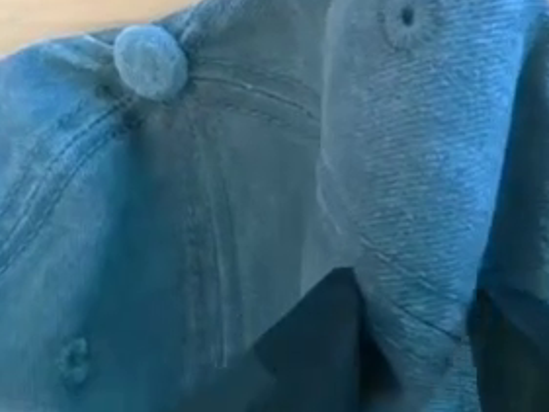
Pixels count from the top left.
* **camera depth of the spot at pixel column 491, row 307:** 90 millimeters
* **direct distance the spot at pixel column 98, row 270–the spot at pixel column 430, row 207:** 73 millimeters
* **camera proximity the spot at pixel column 430, row 207 vs the spot at pixel column 266, row 92:** the spot at pixel column 430, row 207
* **lens-to-spot at pixel column 98, row 227 distance:** 132 millimeters
* **the spot at pixel column 45, row 354 / the spot at pixel column 98, row 227 distance:** 27 millimeters
* **3D dist the spot at pixel column 266, row 92 to the spot at pixel column 110, row 305:** 55 millimeters
* **depth of the spot at pixel column 45, row 354:** 133 millimeters
